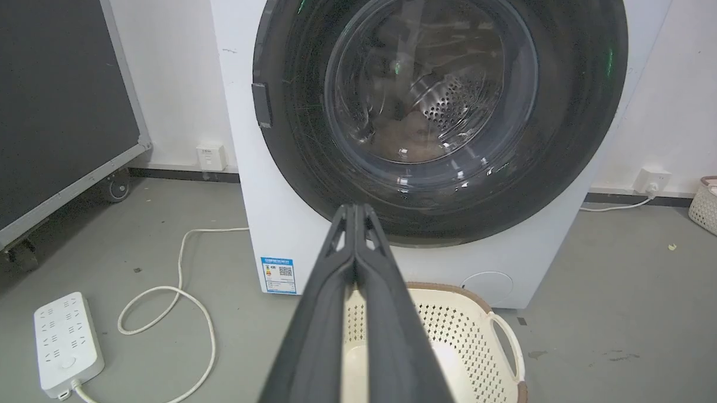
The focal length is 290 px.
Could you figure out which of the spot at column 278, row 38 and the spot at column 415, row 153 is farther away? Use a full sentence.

Between the spot at column 278, row 38 and the spot at column 415, row 153, the one lying at greater depth is the spot at column 415, row 153.

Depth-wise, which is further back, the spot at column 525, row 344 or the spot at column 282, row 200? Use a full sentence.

Out of the spot at column 525, row 344 and the spot at column 282, row 200, the one further from the camera is the spot at column 525, row 344.

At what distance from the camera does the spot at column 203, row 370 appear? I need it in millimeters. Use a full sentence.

Looking through the camera, the spot at column 203, row 370 is about 548 mm away.

